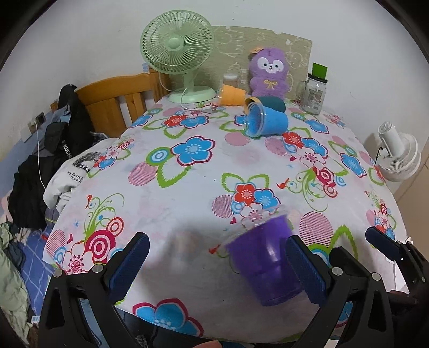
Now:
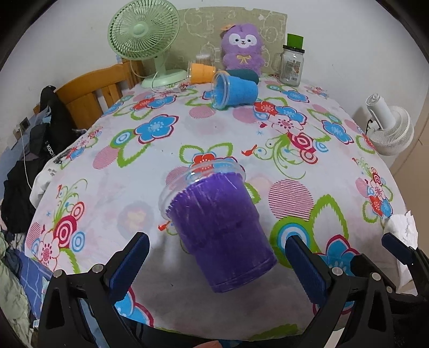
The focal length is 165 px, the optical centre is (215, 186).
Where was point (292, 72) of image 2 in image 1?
[314, 100]
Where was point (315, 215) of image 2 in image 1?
[334, 242]
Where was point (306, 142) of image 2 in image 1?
[328, 177]
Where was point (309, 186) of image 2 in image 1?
[330, 217]
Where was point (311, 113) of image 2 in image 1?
[331, 146]
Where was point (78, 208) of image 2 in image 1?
[116, 224]
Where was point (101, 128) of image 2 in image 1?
[132, 140]
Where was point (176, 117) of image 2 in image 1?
[213, 141]
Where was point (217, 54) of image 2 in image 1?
[244, 75]
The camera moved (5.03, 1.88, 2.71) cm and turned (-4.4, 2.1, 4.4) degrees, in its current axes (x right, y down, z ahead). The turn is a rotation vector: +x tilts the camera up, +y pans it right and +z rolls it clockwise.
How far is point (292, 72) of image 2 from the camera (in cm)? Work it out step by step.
Match in image 1: (314, 100)
Lens distortion: too large to triangulate
Depth ≈ 38.6 cm
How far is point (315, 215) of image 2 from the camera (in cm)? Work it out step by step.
Match in image 1: (334, 242)
Lens distortion: too large to triangulate
Depth ≈ 16.2 cm
